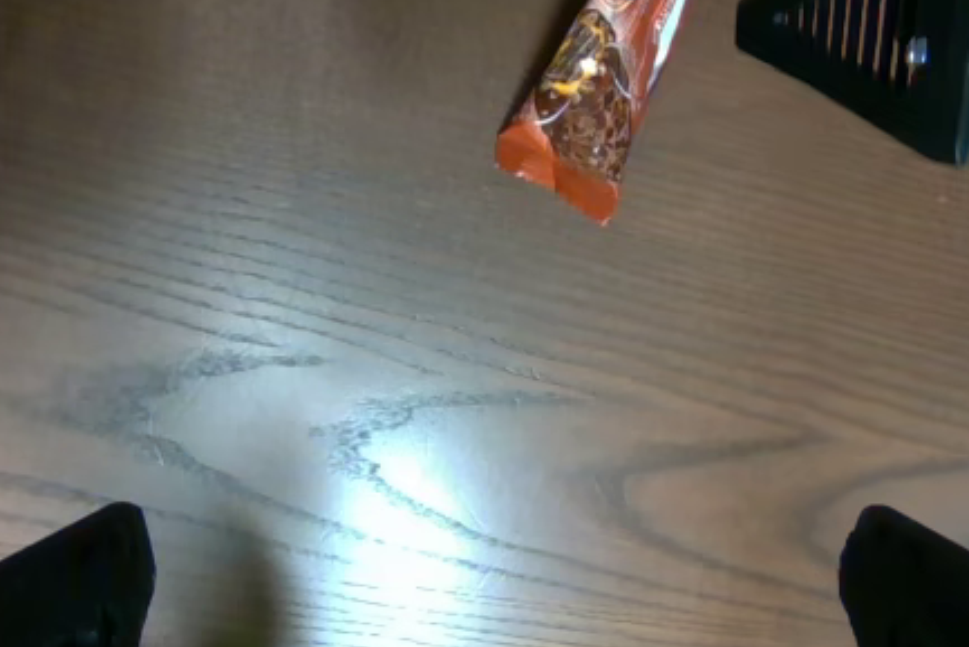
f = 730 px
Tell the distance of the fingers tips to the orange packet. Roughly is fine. Roughly 180 millimeters
